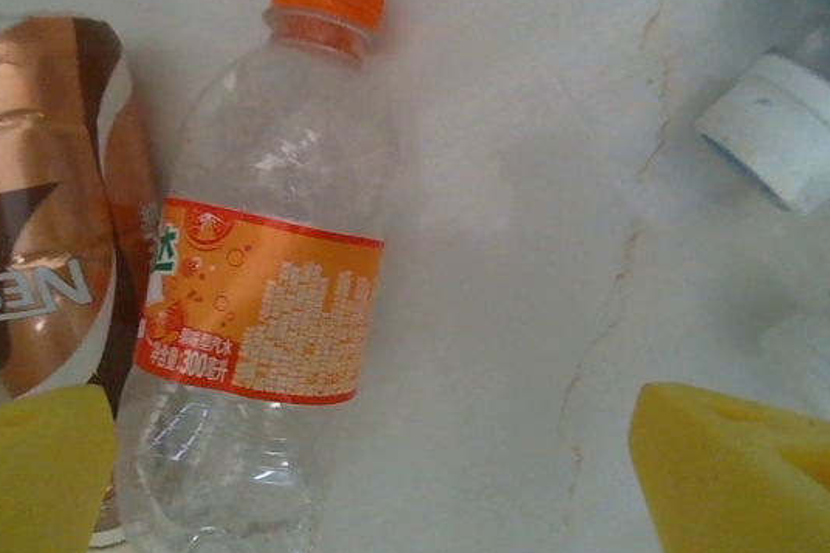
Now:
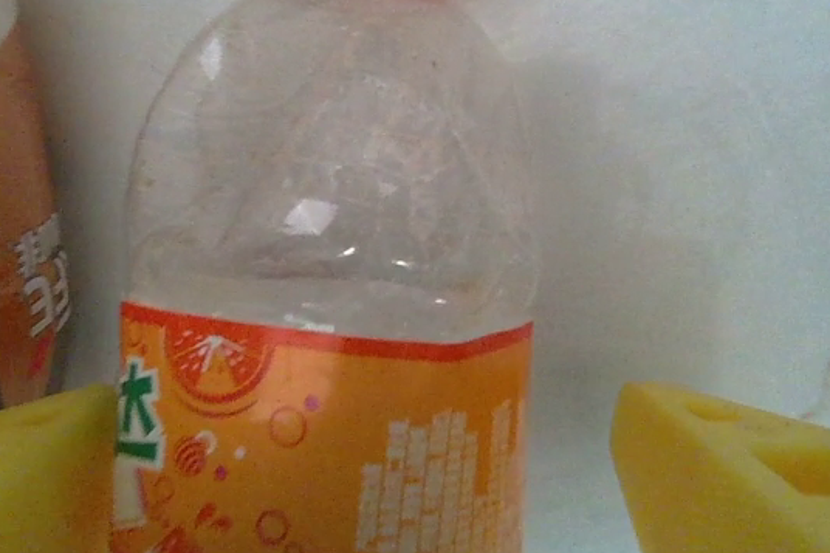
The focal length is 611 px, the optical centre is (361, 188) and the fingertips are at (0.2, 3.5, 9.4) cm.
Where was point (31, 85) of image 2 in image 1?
[140, 123]
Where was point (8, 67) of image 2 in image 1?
[130, 112]
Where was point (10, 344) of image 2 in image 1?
[139, 266]
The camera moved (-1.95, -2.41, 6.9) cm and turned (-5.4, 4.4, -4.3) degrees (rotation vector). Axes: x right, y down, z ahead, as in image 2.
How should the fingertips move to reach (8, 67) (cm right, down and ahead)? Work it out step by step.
Same point in image 1: (130, 112)
Lens distortion: small
Corrected for the turn = (130, 112) rotated by (5.4, -4.4, 4.3) degrees = (79, 29)
Shift in x = 79 − 8 = 71 px
Pixels from centre = 79 − 361 = -282 px
Depth = (focal length × move right − pixels from centre × move ahead) / shift = (611 × (-1.95) − (-282) × 6.9) / 71 = (-1191.45 − (-1945.8)) / 71 = 754.35 / 71 = 10.6 cm
Right of the camera = (x − centre x) × depth / focal length = (8 − 361) × 10.6 / 611 = -6.1 cm
Down from the camera = (y − centre y) × depth / focal length = (67 − 188) × 10.6 / 611 = -2.1 cm
Offset = (right, down, depth) − fingertips = (-6.1, -2.1, 10.6) − (0.2, 3.5, 9.4) = (-6.3, -5.6, 1.2) cm
Would the fingertips close on that exact spot? no
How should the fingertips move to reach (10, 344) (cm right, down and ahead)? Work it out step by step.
Same point in image 1: (139, 266)
Lens distortion: small
Corrected for the turn = (139, 266) rotated by (5.4, -4.4, 4.3) degrees = (83, 191)
Shift in y = 191 − 344 = -153 px
Pixels from centre = 191 − 188 = 3 px
Depth = (focal length × move down − pixels from centre × move ahead) / shift = (611 × (-2.41) − 3 × 6.9) / (-153) = (-1472.51 − 20.7) / (-153) = -1493.21 / (-153) = 9.8 cm
Right of the camera = (x − centre x) × depth / focal length = (10 − 361) × 9.8 / 611 = -5.6 cm
Down from the camera = (y − centre y) × depth / focal length = (344 − 188) × 9.8 / 611 = 2.5 cm
Offset = (right, down, depth) − fingertips = (-5.6, 2.5, 9.8) − (0.2, 3.5, 9.4) = (-5.8, -1.0, 0.4) cm
Would the fingertips close on that exact spot? no
